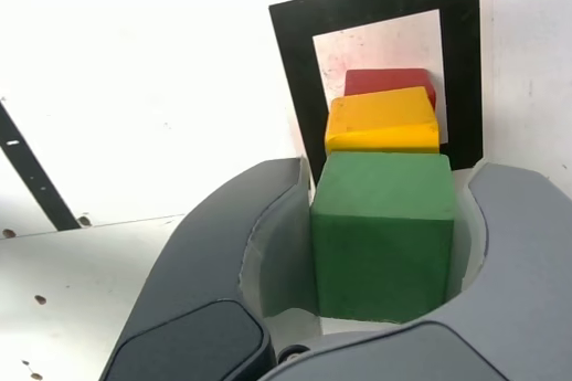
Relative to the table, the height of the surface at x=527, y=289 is 0.172 m.
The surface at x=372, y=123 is 0.075 m above the table.
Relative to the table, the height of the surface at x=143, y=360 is 0.183 m.
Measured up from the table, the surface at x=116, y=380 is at 0.187 m.
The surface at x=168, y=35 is 0.000 m above the table.
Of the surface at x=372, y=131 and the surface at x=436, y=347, the surface at x=436, y=347 is higher.
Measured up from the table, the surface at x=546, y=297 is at 0.174 m.
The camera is 0.223 m above the table.
